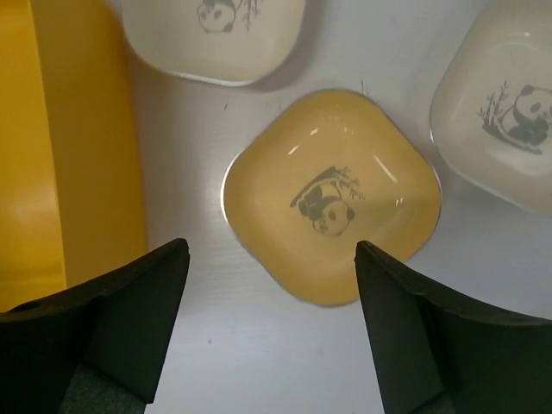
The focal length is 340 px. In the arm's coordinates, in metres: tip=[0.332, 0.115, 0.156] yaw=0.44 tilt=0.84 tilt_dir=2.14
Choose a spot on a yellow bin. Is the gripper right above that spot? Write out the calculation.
Yellow bin: pixel (72, 210)
Where the gripper would land: (302, 221)
Gap right in the picture: about -0.126 m
Gap up in the picture: about 0.014 m
Picture right, in the arm's axes = (cos(yaw), sin(yaw)) = (cos(0.44), sin(0.44)) = (0.905, 0.426)
Picture up, in the arm's axes = (-sin(yaw), cos(yaw)) = (-0.426, 0.905)
Move = gap right * picture right + gap up * picture up = -0.126 * (0.905, 0.426) + 0.014 * (-0.426, 0.905) = (-0.120, -0.041) m
New position = tip + move = (0.332, 0.115) + (-0.120, -0.041) = (0.212, 0.074) m
Distance to move = sqrt((-0.120)^2 + (-0.041)^2) = 0.127 m
Lined up (within 0.02 m)? 0.127 >= 0.02, so no
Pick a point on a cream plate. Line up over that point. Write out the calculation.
Cream plate: pixel (332, 178)
Where the gripper would land: (302, 221)
Gap right in the picture: about 0.025 m
Gap up in the picture: about 0.036 m
Picture right, in the arm's axes = (cos(yaw), sin(yaw)) = (cos(0.44), sin(0.44)) = (0.905, 0.426)
Picture up, in the arm's axes = (-sin(yaw), cos(yaw)) = (-0.426, 0.905)
Move = gap right * picture right + gap up * picture up = 0.025 * (0.905, 0.426) + 0.036 * (-0.426, 0.905) = (0.007, 0.043) m
New position = tip + move = (0.332, 0.115) + (0.007, 0.043) = (0.339, 0.158) m
Distance to move = sqrt(0.007^2 + 0.043^2) = 0.044 m
Lined up before the move (within 0.02 m)? 0.044 >= 0.02, so no
